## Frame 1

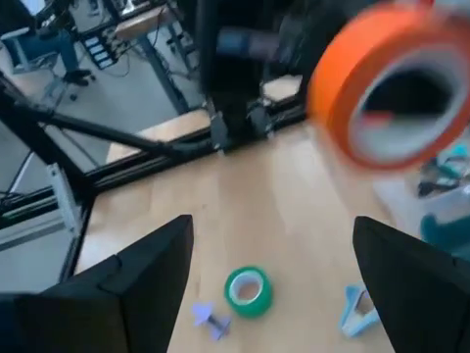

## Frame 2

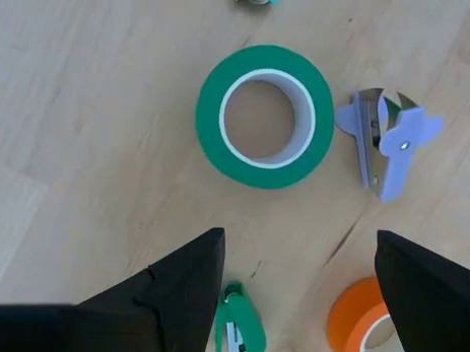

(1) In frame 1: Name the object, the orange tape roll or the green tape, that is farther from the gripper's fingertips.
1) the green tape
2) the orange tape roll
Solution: 1
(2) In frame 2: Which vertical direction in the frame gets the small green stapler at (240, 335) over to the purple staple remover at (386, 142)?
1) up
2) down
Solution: 1
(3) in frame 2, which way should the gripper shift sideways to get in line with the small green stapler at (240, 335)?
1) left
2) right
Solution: 1
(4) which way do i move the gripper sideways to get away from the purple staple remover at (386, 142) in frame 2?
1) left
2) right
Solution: 1
